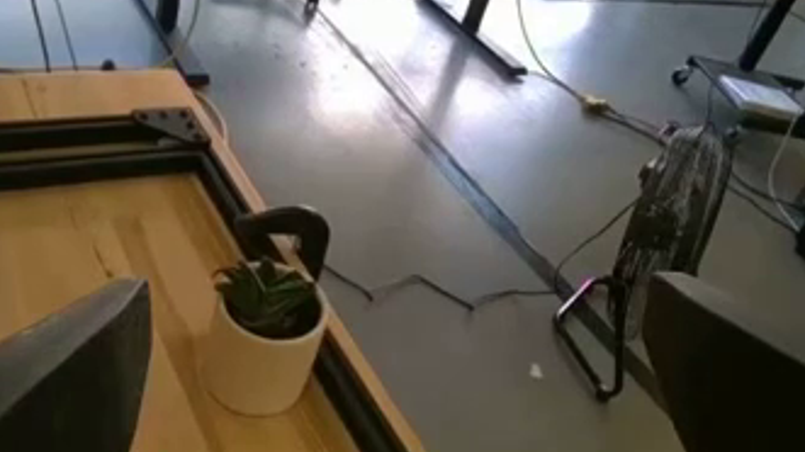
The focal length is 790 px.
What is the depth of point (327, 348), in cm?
58.1
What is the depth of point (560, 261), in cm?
227.9
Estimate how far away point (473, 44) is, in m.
3.433
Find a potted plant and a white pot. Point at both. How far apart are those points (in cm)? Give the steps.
Potted plant: pixel (266, 324), depth ≈ 50.9 cm
White pot: pixel (256, 370), depth ≈ 50.8 cm
Gap across the image ≈ 3.0 cm
Depth gap = 50.9 - 50.8 = 0.1 cm
Total distance = √(gap across the image² + depth gap²) = √(3.0² + 0.1²) = 3.0 cm
